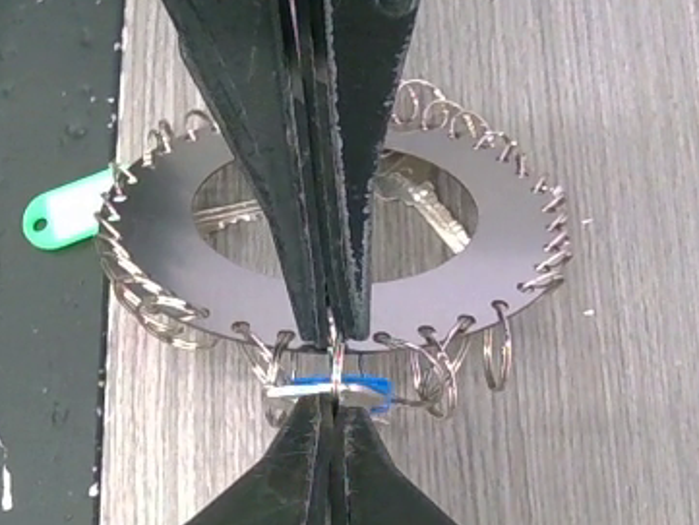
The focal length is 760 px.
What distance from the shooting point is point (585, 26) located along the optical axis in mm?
306

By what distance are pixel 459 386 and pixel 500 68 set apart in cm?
12.4

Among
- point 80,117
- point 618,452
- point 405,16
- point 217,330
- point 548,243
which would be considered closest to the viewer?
point 405,16

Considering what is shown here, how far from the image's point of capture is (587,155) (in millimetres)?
290

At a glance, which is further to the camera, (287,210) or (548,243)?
(548,243)

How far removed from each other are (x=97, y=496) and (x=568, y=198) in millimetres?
199

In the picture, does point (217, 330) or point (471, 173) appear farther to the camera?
point (471, 173)

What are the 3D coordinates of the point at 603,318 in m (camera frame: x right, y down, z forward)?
(0.091, 0.020, 0.272)

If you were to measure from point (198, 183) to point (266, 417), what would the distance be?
0.083 metres

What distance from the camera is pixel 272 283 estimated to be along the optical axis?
8.00 inches

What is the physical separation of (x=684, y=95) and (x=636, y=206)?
51 mm

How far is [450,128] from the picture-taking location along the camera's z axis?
243 millimetres

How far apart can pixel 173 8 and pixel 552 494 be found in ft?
0.672

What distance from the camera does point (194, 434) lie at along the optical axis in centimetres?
25.6

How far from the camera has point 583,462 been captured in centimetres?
25.8

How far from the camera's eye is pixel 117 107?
0.290 m

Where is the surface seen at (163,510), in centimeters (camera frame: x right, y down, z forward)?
(-6.3, 8.4, 24.9)

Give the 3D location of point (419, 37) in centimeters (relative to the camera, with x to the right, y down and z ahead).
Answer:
(2.7, -8.6, 30.2)

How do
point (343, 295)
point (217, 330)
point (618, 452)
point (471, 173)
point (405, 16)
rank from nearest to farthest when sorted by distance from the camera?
point (405, 16), point (343, 295), point (217, 330), point (471, 173), point (618, 452)

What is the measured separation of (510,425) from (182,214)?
5.20 inches

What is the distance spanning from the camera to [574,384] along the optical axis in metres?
0.265

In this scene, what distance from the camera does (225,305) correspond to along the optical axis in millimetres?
194

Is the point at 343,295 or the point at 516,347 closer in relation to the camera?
the point at 343,295
